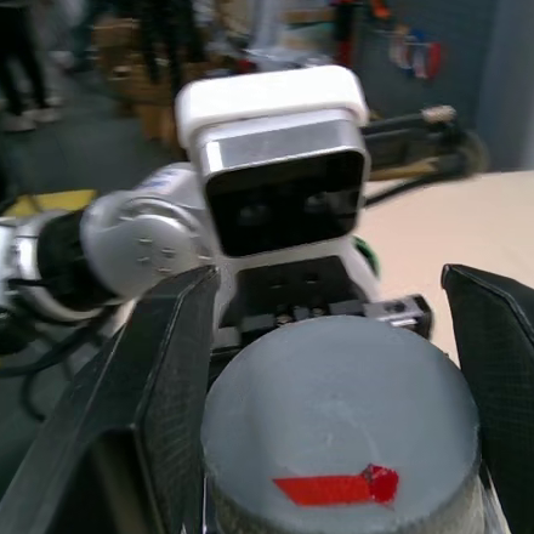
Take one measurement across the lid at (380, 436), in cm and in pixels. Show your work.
Actual size ≈ 4.5 cm
Edges: (202, 436), (478, 436)
Apparent size = 478 - 202 = 276 px
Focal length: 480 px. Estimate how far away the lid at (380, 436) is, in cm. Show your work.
Depth = focal length × actual size / apparent size = 480 × 4.5 / 276 = 7.8 cm
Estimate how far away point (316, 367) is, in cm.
8.9
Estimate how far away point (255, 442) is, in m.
0.08
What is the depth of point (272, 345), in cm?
9.4
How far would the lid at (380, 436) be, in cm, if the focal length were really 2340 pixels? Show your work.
Depth = focal length × actual size / apparent size = 2340 × 4.5 / 276 = 38.2 cm
